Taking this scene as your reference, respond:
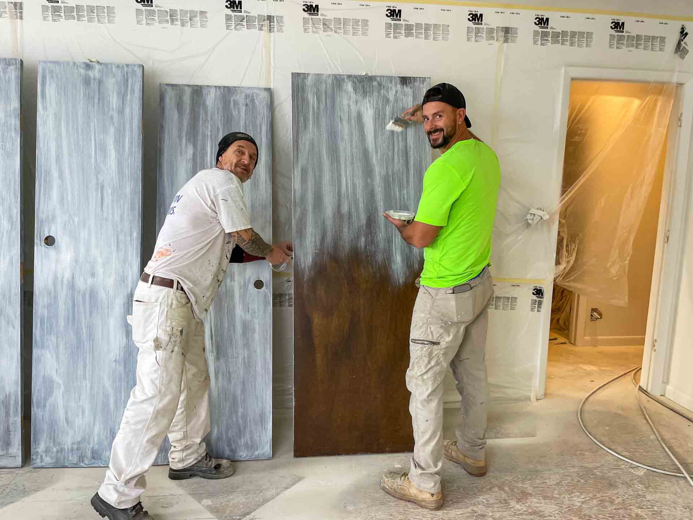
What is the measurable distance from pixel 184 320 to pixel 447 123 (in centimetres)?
130

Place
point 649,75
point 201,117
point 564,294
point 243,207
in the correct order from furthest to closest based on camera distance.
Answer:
1. point 564,294
2. point 649,75
3. point 201,117
4. point 243,207

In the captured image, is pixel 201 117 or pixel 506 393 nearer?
pixel 201 117

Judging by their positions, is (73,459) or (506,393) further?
(506,393)

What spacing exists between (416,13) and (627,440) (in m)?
2.51

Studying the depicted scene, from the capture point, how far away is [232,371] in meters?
2.34

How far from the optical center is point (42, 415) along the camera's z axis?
2.21 meters

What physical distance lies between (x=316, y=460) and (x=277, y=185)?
4.60ft

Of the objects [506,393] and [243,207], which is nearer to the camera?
[243,207]

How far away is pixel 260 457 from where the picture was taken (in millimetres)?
2334

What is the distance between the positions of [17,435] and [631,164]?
346 cm

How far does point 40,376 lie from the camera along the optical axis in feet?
7.25

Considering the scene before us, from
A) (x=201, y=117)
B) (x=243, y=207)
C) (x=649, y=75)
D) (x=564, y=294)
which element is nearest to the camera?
(x=243, y=207)

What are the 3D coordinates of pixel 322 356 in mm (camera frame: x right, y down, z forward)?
(-119, 474, 2363)

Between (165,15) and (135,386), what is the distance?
70.6 inches

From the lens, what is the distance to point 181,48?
2.44 m

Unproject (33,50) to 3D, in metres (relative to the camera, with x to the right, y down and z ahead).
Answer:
(-1.53, -1.02, 2.36)

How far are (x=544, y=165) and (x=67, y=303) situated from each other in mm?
2594

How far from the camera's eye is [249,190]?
2.37m

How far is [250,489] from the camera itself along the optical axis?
2.09 meters

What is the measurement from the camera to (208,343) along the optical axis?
232cm

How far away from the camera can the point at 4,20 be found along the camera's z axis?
7.65ft

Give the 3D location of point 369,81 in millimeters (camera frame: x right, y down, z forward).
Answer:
(115, -876, 2379)
